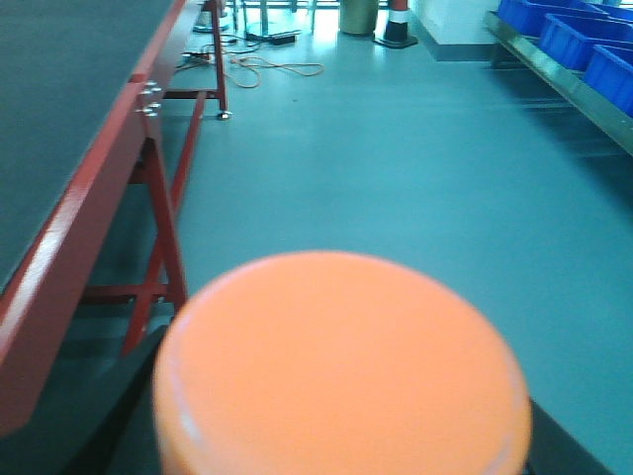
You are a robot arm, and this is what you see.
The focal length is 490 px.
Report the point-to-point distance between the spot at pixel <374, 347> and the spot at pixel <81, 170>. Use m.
roughly 0.72 m
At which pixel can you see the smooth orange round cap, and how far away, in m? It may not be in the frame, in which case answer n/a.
<341, 367>, 0.08 m
